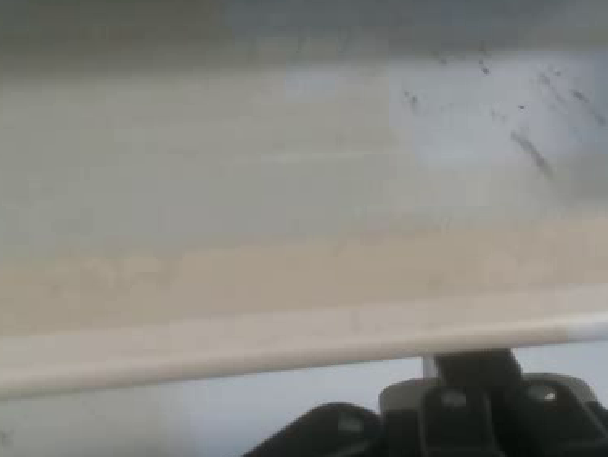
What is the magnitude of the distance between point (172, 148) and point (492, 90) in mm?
134

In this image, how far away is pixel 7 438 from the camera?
0.337 metres

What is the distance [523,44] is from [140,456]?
22.7 cm

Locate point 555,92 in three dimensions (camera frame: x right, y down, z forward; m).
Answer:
(0.104, -0.057, 0.405)

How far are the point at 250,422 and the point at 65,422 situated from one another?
0.064m

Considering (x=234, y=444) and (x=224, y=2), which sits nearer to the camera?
(x=234, y=444)

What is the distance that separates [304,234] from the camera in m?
0.372

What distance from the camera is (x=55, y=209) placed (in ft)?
1.188

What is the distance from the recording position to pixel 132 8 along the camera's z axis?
1.282 ft

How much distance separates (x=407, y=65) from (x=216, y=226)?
106mm

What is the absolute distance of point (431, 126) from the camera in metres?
0.393

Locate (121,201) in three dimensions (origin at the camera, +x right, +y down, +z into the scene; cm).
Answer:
(-6.9, -1.0, 36.6)

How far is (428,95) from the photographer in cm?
39.7

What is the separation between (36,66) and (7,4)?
0.098 feet

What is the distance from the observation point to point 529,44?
16.16 inches

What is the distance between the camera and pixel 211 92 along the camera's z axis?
385mm

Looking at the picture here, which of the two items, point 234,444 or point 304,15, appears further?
point 304,15

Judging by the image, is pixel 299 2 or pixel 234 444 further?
pixel 299 2

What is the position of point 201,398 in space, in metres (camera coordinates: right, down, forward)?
(-0.036, 0.061, 0.348)

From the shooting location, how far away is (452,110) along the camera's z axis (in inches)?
15.62

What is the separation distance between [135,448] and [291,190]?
112 millimetres
